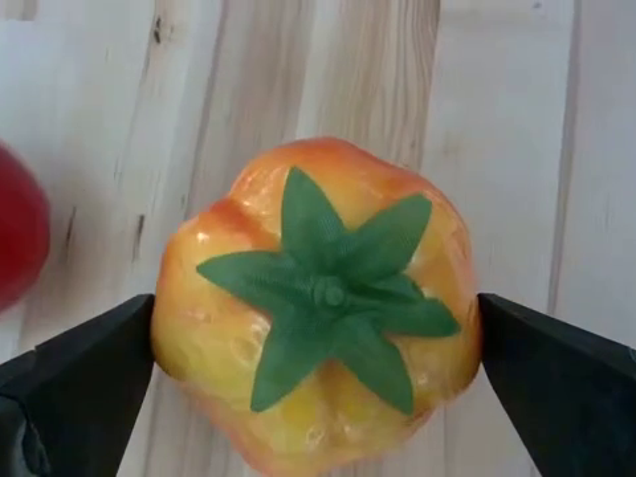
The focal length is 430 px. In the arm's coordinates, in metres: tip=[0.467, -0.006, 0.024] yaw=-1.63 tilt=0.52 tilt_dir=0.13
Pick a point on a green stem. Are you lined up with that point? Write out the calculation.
Green stem: pixel (312, 305)
Spot straight below the gripper: (316, 317)
Offset right in the picture ≈ 0.000 m
Offset up in the picture ≈ 0.002 m
Picture right, in the arm's axes = (cos(yaw), sin(yaw)) = (cos(-1.63), sin(-1.63)) = (-0.059, -0.998)
Picture up, in the arm's axes = (-sin(yaw), cos(yaw)) = (0.998, -0.059)
Move = offset right × picture right + offset up × picture up = 0.000 × (-0.059, -0.998) + 0.002 × (0.998, -0.059) = (0.002, 0.000) m
Goal = tip + move = (0.467, -0.006) + (0.002, 0.000) = (0.469, -0.006) m
Length of the move = √(0.002² + 0.000²) = 0.002 m
Lined up (within 0.02 m)? 0.002 < 0.02, so yes
